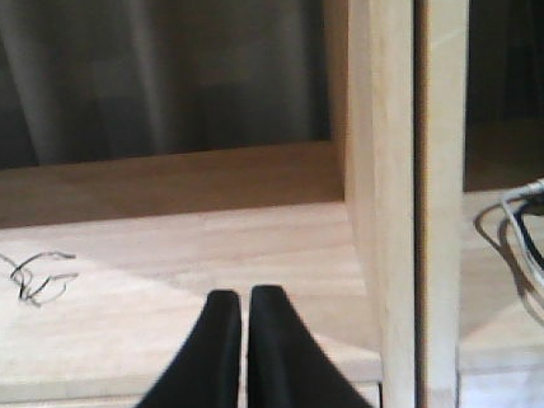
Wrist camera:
Please report the distance between the lens and the spot at (202, 15). Answer in millimeters. Use a full sentence.
=> The distance between the lens and the spot at (202, 15) is 632 millimeters.
Depth to the spot at (300, 366), please. Answer in millimeters. Use a full sentence.
=> From the look of it, the spot at (300, 366) is 89 millimeters from the camera.
What distance is the spot at (501, 93) from the camera at? Answer in millimeters. Use a full sentence.
=> From where the picture was taken, the spot at (501, 93) is about 608 millimeters away.
What's the camera's distance to the spot at (392, 351)? Answer in millimeters. Tell me briefly.
=> The spot at (392, 351) is at a depth of 340 millimeters.
How much farther than the spot at (145, 338) is the spot at (150, 132) from the camera? Answer in millimeters. Use a full sentence.
=> The camera's distance to the spot at (150, 132) is greater than its distance to the spot at (145, 338) by 310 millimeters.
Estimate how far from the lens the spot at (62, 56) is. Answer in millimeters. Use a full sentence.
=> Along the camera's viewing axis, the spot at (62, 56) is 641 millimeters out.
Let me check the distance from the spot at (392, 351) to the spot at (300, 366). Answer in millimeters. Use a full sentence.
=> The real-world distance between the spot at (392, 351) and the spot at (300, 366) is approximately 264 millimeters.
